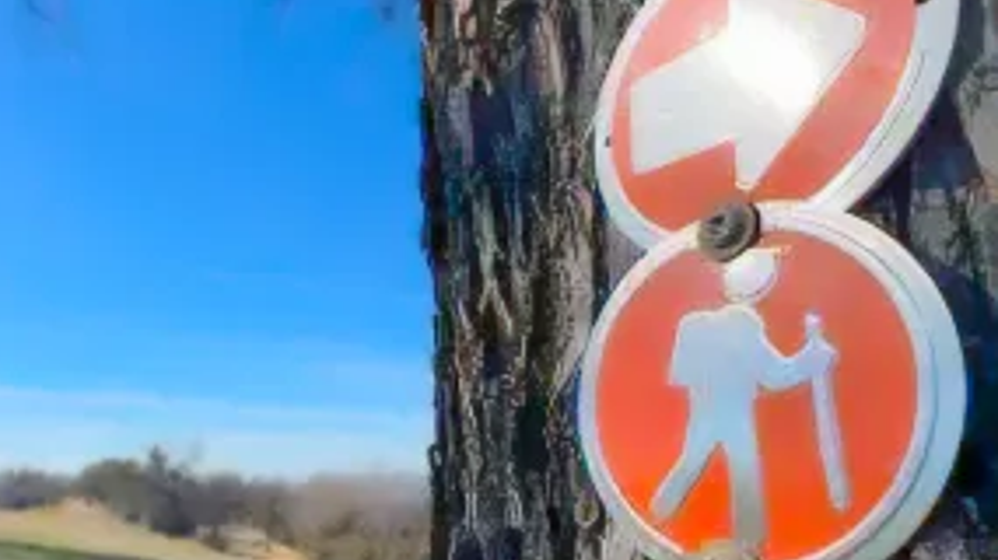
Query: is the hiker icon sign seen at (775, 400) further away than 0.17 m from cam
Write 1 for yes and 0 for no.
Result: 1
